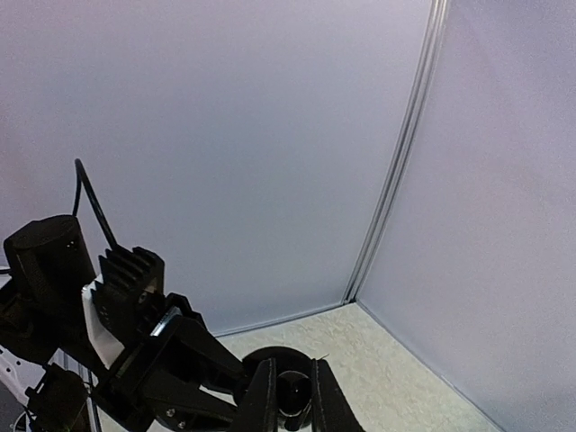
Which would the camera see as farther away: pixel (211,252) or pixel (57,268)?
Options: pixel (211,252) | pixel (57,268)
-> pixel (211,252)
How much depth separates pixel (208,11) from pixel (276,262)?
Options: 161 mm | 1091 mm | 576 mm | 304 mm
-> 304 mm
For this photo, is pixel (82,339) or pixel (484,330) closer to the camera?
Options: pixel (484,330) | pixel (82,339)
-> pixel (82,339)
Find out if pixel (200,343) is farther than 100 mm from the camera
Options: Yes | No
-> Yes
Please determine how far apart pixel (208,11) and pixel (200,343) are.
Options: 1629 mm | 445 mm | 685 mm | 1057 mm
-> 445 mm
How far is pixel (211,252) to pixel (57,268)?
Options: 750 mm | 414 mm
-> 414 mm
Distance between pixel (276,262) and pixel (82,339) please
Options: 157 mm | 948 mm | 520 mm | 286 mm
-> 520 mm
